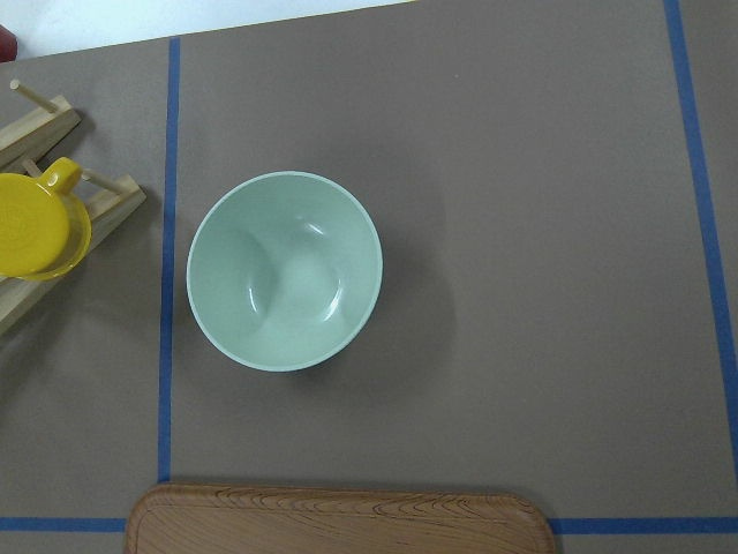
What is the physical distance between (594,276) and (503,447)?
135 millimetres

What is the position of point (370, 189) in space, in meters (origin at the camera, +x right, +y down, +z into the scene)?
(0.001, -0.070, 0.414)

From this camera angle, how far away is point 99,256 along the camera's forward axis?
0.442 m

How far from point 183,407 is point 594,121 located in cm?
37.5

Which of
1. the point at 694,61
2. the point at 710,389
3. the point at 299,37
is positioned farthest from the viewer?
the point at 299,37

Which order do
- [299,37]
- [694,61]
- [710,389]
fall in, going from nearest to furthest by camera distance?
[710,389]
[694,61]
[299,37]

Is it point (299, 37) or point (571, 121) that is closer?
point (571, 121)

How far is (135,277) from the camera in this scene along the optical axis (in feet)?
1.423

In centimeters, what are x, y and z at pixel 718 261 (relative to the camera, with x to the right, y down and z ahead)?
(23.9, -1.3, 36.6)

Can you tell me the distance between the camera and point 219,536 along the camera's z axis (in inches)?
14.83

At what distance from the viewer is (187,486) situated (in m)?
0.392

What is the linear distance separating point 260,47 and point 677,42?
1.067 feet

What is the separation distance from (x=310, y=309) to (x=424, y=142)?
0.155 meters

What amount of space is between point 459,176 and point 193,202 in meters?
0.214

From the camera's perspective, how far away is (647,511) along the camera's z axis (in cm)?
34.7

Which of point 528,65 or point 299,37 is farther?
point 299,37

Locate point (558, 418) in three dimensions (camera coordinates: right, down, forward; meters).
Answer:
(0.129, 0.094, 0.365)

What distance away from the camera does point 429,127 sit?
415 mm

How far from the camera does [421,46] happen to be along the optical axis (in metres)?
0.427

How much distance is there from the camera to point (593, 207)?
1.263ft

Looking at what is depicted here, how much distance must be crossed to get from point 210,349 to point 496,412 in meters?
0.218

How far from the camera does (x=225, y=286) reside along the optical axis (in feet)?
1.272

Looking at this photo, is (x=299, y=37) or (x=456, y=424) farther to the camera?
(x=299, y=37)
